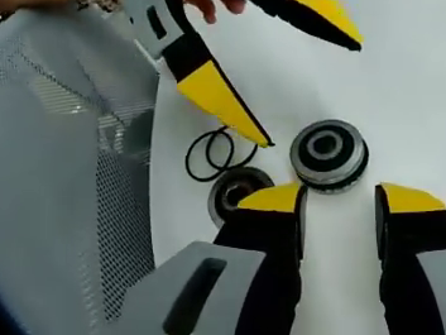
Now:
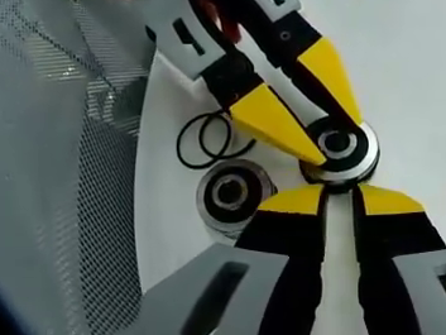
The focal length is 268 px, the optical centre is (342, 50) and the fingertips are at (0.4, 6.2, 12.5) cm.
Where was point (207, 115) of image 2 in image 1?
[212, 133]
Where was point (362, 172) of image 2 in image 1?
[348, 171]
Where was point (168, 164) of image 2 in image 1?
[178, 180]
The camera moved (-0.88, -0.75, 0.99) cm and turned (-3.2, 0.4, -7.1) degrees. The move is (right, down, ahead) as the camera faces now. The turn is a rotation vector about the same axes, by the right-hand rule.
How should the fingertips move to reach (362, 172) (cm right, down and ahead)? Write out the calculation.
Match in image 1: (348, 171)
Lens distortion: too large to triangulate
Depth by eye ≈ 11.8 cm
Right of the camera ≈ 1.0 cm
Down from the camera ≈ 5.8 cm
From the fingertips = (right, down, depth) - fingertips = (1.0, 5.8, 11.8) - (0.4, 6.2, 12.5) = (0.6, -0.4, -0.7) cm
Would closing now pinch that exact spot? yes
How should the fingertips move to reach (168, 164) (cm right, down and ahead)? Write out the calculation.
Match in image 1: (178, 180)
Lens distortion: large, but it has little effect on this depth
Corrected for the turn = (178, 180) rotated by (3.2, -0.4, 7.1) degrees = (166, 142)
Parallax in y = 142 - 164 = -22 px
Pixels from centre = 142 - 50 = 92 px
Depth = (focal length × move down - pixels from centre × move ahead) / parallax = (268 × (-0.75) - 92 × 0.99) / (-22) = (-201 - 91.08) / (-22) = -292.08 / (-22) = 13.3 cm
Right of the camera ≈ -11.0 cm
Down from the camera ≈ 7.2 cm
From the fingertips = (right, down, depth) - fingertips = (-11.0, 7.2, 13.3) - (0.4, 6.2, 12.5) = (-11.4, 1.0, 0.8) cm
Would closing now pinch that exact spot? no
